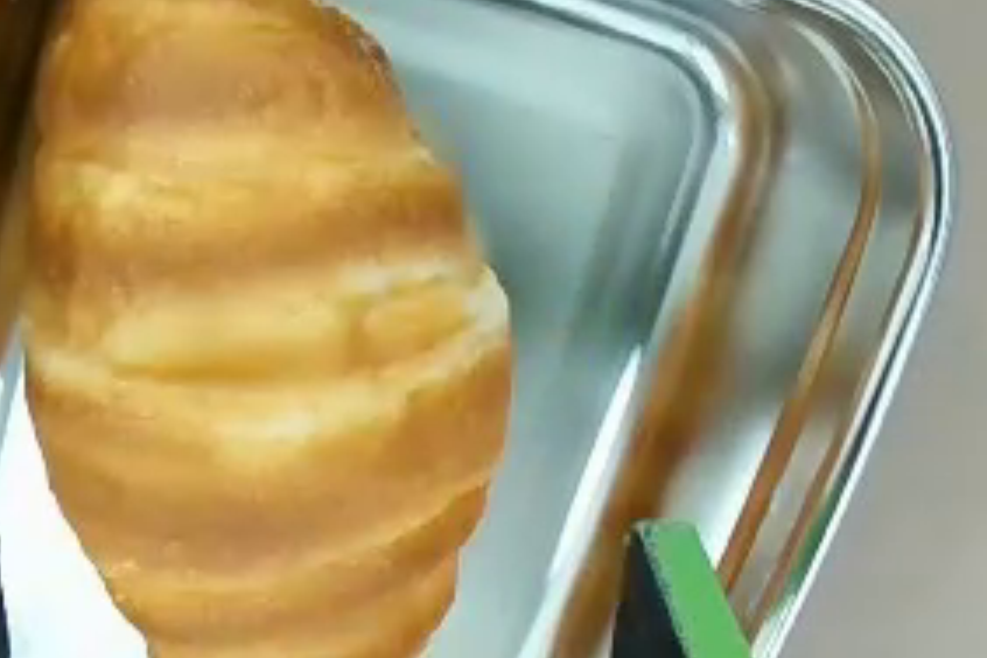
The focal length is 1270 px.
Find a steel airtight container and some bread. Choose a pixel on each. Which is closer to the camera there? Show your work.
Steel airtight container: at (635, 131), depth ≈ 19.3 cm
Bread: at (260, 446), depth ≈ 16.1 cm
Comparison: 16.1 < 19.3
Closer: bread
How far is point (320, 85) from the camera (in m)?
0.166
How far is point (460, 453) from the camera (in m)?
0.171
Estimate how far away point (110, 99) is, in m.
0.161
